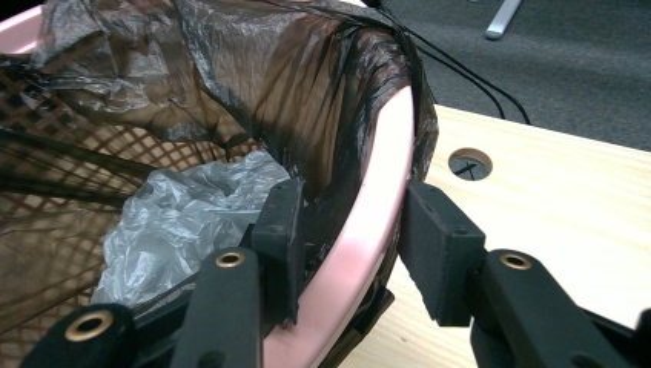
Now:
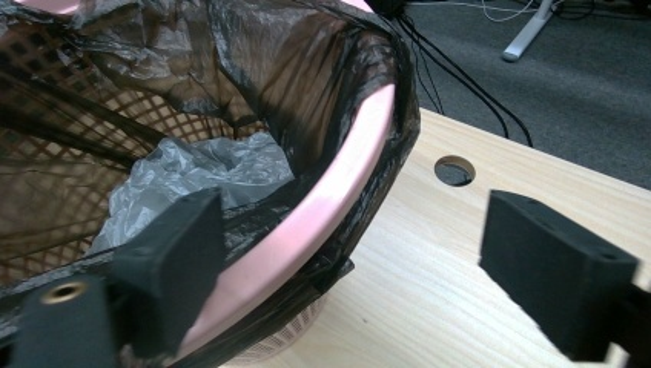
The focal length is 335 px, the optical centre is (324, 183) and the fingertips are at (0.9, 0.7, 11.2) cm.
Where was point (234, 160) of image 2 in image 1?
[231, 184]
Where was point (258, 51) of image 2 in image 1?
[245, 66]
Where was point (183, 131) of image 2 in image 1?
[171, 159]
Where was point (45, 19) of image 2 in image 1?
[1, 62]
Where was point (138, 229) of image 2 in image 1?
[140, 276]
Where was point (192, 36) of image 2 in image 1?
[167, 58]
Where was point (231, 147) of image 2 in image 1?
[226, 171]
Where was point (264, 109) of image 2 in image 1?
[259, 128]
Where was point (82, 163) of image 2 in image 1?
[66, 212]
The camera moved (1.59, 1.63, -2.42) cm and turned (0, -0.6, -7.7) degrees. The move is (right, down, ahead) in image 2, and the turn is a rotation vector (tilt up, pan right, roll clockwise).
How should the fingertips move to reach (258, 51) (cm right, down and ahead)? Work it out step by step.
In image 1: (245, 66)
Lens distortion: small
Without the rotation = (245, 66) rotated by (0, 0.6, 7.7) degrees = (265, 57)
Disparity in x = 265 - 258 = 7 px, too small to triangulate
Estimated depth: about 18.7 cm
Right of the camera = (x - centre x) * depth / focal length = (258 - 324) * 18.7 / 335 = -3.7 cm
Down from the camera = (y - centre y) * depth / focal length = (51 - 183) * 18.7 / 335 = -7.4 cm
Offset = (right, down, depth) - fingertips = (-3.7, -7.4, 18.7) - (0.9, 0.7, 11.2) = (-4.6, -8.1, 7.5) cm
Between the fingers? no
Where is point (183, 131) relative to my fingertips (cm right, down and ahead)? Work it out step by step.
In image 1: (171, 159)
Lens distortion: small
Without the rotation = (171, 159) rotated by (0, 0.6, 7.7) degrees = (180, 139)
Disparity in y = 139 - 131 = 8 px, too small to triangulate
Estimated depth: about 27.7 cm
Right of the camera: about -11.8 cm
Down from the camera: about -4.4 cm
Offset = (right, down, depth) - fingertips = (-11.8, -4.4, 27.7) - (0.9, 0.7, 11.2) = (-12.7, -5.1, 16.5) cm
Between the fingers? no
